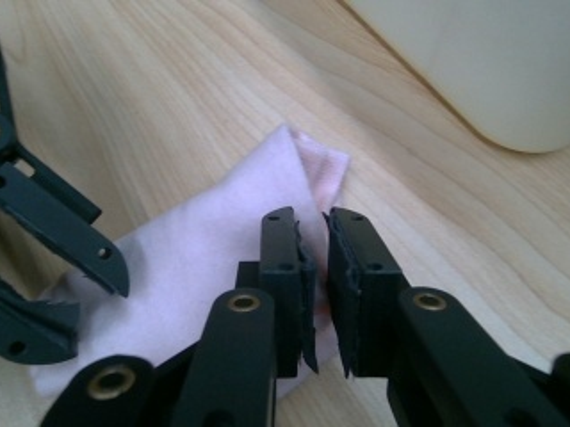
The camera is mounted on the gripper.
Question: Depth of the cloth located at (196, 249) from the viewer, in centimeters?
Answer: approx. 10.9 centimeters

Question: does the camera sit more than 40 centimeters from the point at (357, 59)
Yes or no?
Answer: no

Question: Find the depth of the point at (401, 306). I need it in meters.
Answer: approx. 0.061 meters

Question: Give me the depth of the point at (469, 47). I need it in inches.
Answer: approx. 5.5 inches

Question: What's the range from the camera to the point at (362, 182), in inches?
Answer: approx. 5.8 inches

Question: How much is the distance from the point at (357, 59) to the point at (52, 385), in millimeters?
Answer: approx. 169 millimeters

